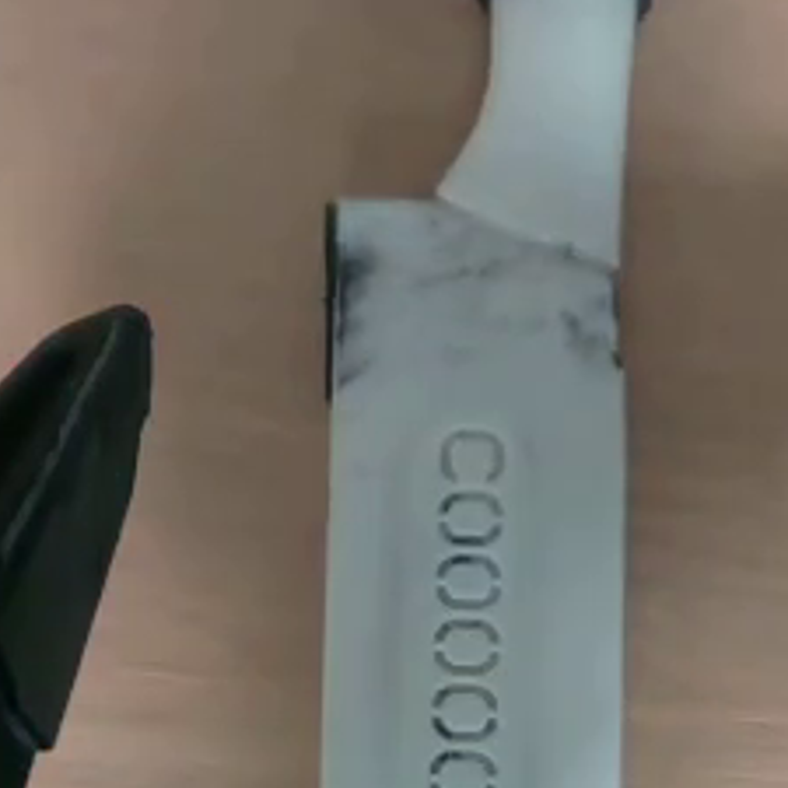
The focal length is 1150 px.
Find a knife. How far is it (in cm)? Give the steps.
Location: (502, 684)
Edges: (326, 347), (620, 358)
Size in pixels = sqrt((620 - 326)^2 + (358 - 347)^2) = 294 px
True size ≈ 4.3 cm
Distance = focal length * true size / size in pixels = 1150 * 4.3 / 294 = 16.8 cm
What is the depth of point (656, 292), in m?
0.199
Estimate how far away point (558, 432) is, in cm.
16.5
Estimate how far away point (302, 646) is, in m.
0.183
